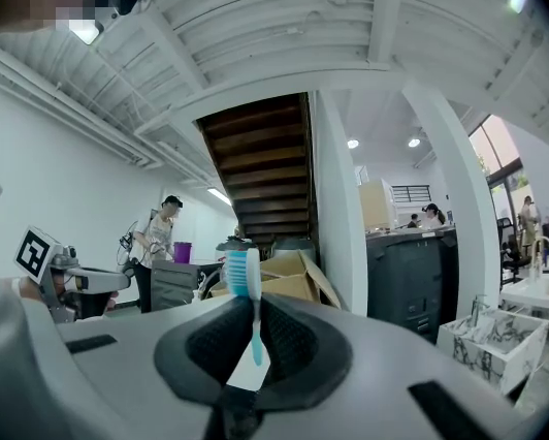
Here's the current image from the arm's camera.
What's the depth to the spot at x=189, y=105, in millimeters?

In camera coordinates, the spot at x=189, y=105 has a depth of 1254 millimeters.

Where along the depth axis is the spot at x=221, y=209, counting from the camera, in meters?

The camera sees the spot at x=221, y=209 at a depth of 4.637 meters.

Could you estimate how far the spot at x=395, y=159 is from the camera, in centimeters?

In this image, the depth of the spot at x=395, y=159 is roughly 581.9 centimeters.

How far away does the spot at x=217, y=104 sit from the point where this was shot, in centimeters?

From the viewpoint of this photo, the spot at x=217, y=104 is 131.2 centimeters away.

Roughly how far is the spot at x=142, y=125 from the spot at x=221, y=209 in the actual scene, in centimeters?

From the spot at x=142, y=125 to the spot at x=221, y=209 it is 342.7 centimeters.

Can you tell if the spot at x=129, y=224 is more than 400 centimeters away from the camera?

No

